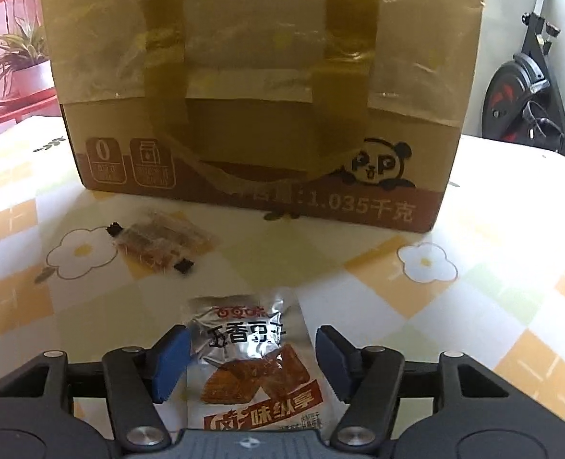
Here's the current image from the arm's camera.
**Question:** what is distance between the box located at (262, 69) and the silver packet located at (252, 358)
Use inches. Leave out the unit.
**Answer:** 5.9

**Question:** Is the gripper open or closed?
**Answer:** Open

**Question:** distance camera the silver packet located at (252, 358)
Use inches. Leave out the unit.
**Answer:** 5.0

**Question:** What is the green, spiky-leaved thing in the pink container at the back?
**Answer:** A potted plant

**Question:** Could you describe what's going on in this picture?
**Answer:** A black two-fingered gripper is positioned over a small printed packet on a table with a checked, flowery covering. Behind it are a small see-through item with dark ends and a big brown carton with a panda drawing. A potted plant and what looks like an exercise bike are in the background.

